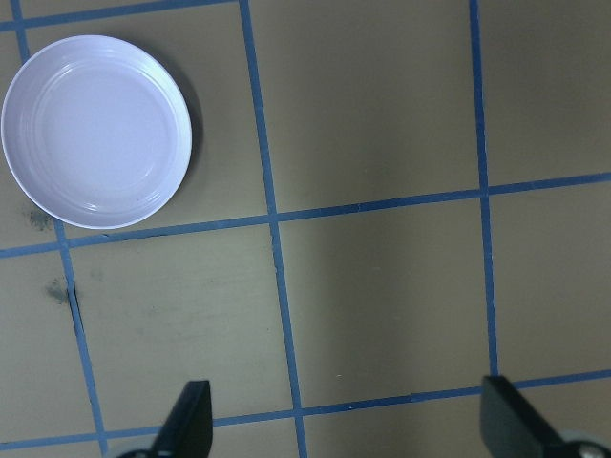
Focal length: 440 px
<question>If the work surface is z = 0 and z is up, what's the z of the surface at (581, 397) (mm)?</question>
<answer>0 mm.</answer>
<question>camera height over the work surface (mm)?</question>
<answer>497 mm.</answer>
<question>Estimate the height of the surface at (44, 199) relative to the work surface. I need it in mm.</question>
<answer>20 mm.</answer>
